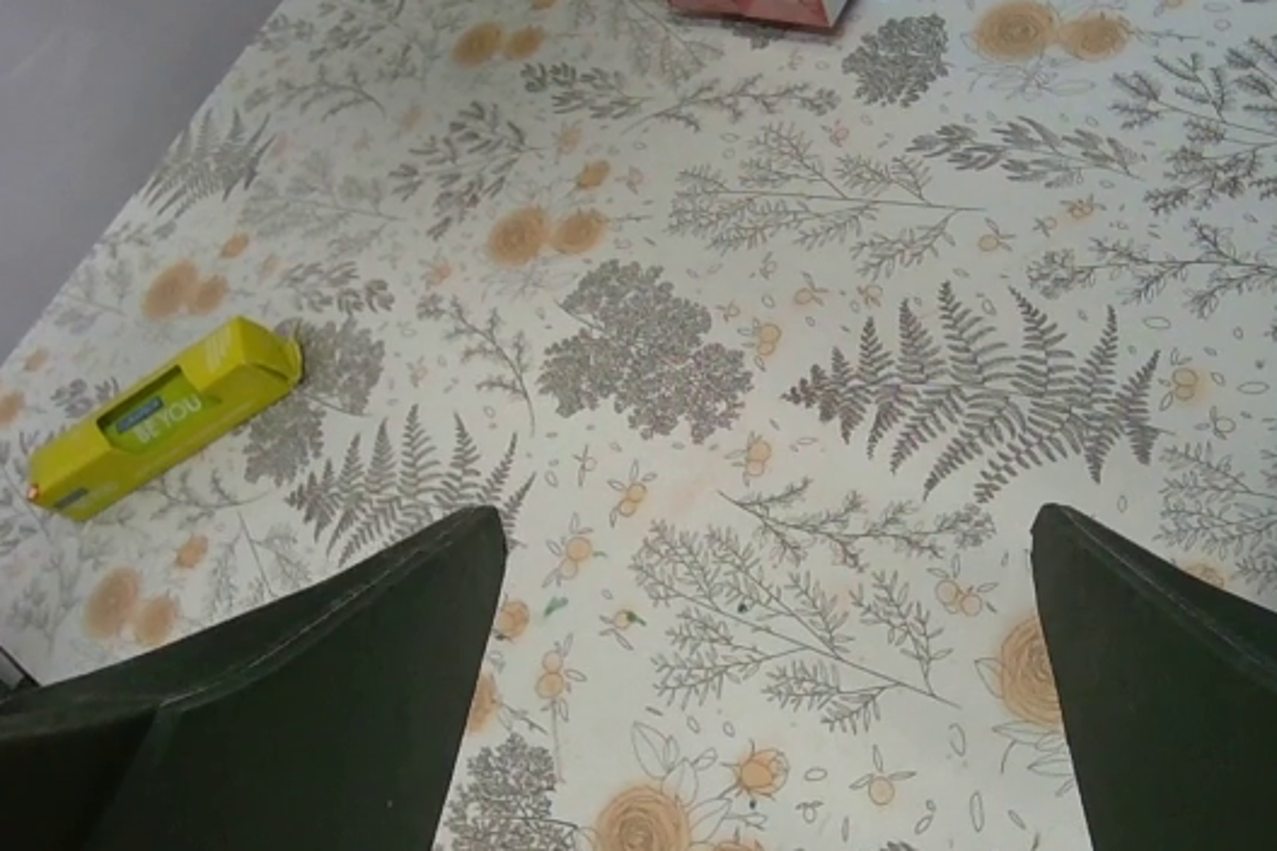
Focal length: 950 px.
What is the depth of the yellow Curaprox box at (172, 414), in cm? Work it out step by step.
Actual size ≈ 17.1 cm
Edge pixels: (38, 504), (285, 339)
Size in the image = √((285 − 38)² + (504 − 339)²) = 297 px
Distance from the camera = focal length × actual size / size in the image = 950 × 17.1 / 297 = 54.7 cm
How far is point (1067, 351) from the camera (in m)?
0.391
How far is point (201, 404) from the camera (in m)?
0.537
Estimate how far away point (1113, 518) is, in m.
0.356
